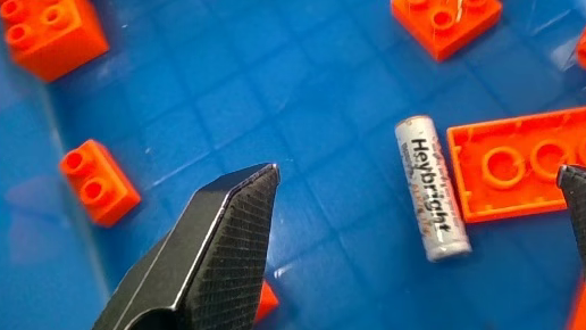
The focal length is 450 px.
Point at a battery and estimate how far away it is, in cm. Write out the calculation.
Position in the image: (424, 165)
Opposite edges: (409, 119), (450, 256)
Size in the image = √((450 - 409)² + (256 - 119)²) = 143 px
Physical size ≈ 4.4 cm
Depth = focal length · physical size / size in the image = 450 · 4.4 / 143 = 13.8 cm
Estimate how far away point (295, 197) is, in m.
0.153
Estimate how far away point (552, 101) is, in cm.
15.2
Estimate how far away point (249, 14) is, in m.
0.188
